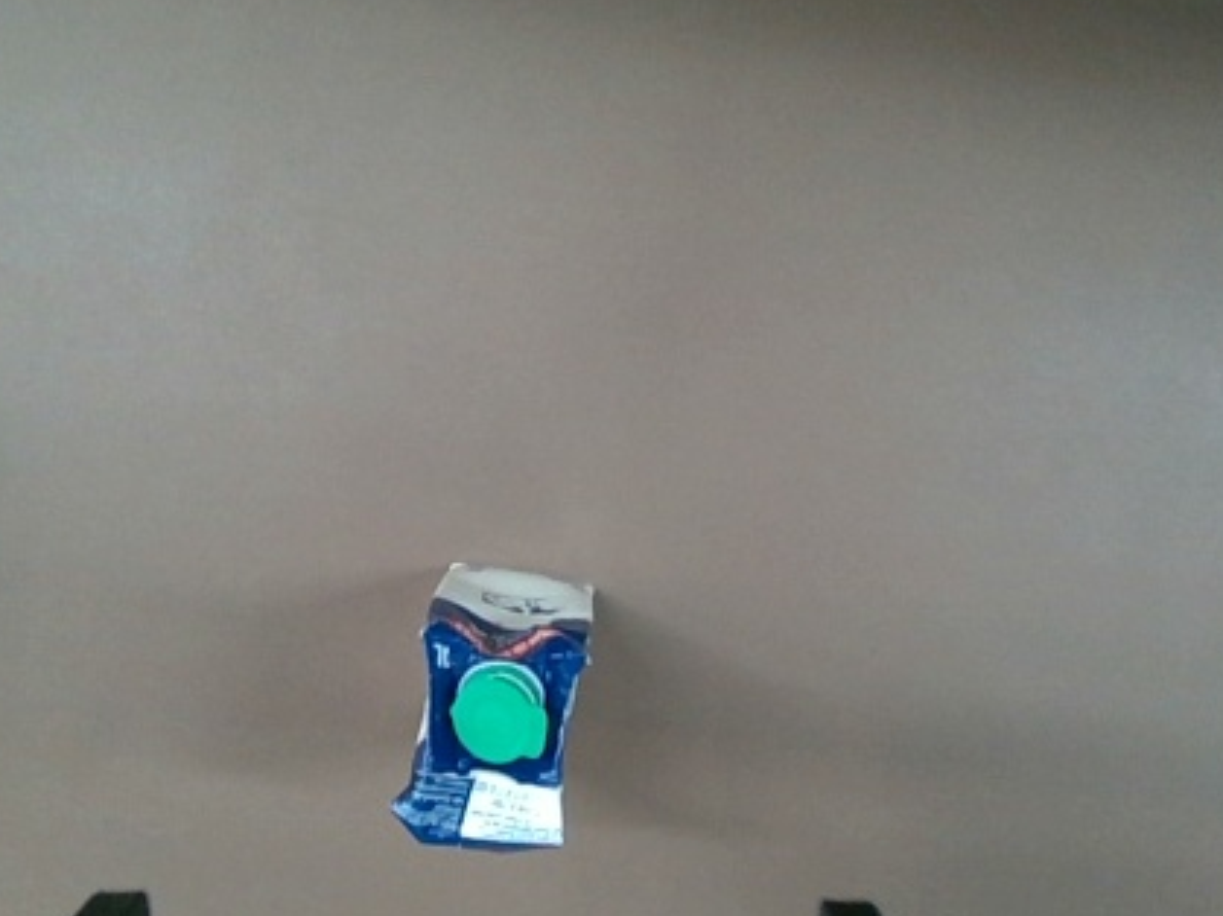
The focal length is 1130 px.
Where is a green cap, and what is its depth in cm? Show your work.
Position in the image: (500, 719)
Edge pixels: (489, 664), (507, 762)
Size in pixels = √((507 − 489)² + (762 − 664)²) = 100 px
Real size ≈ 3.6 cm
Depth = focal length × real size ÷ size in pixels = 1130 × 3.6 ÷ 100 = 40.7 cm
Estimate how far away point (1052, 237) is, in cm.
57.5
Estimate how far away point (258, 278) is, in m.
0.57
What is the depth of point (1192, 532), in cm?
58.7
